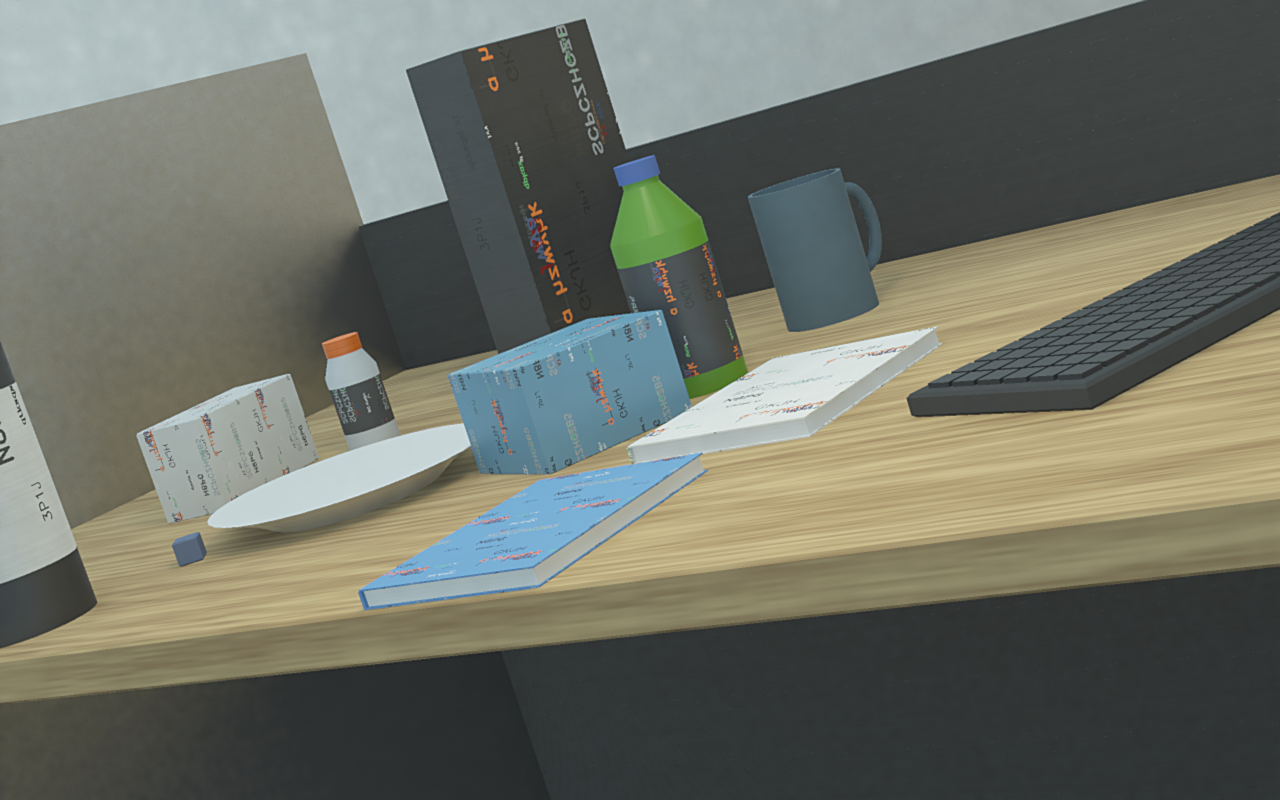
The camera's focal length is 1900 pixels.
Input: In terms of distance to the camera, which is greater: the bottle at <358, 393> or the spot at <558, 536>? Answer in a sentence.
Output: Seen from the camera, of the bottle at <358, 393> and the spot at <558, 536> the further one is the bottle at <358, 393>.
Input: Which is nearer to us in this shot, the spot at <627, 121> or the book at <786, 397>? Answer in a sentence.
Output: Depth-wise, of the spot at <627, 121> and the book at <786, 397>, the nearer is the book at <786, 397>.
Input: Tell me the distance from the viewpoint to the box at <529, 176>. Tell me briefly.
Output: The camera depth at the box at <529, 176> is 1.49 metres.
Input: How far from the camera would you say the spot at <970, 485> is? Tell me briefly.
Output: The spot at <970, 485> sits 0.88 metres from the camera.
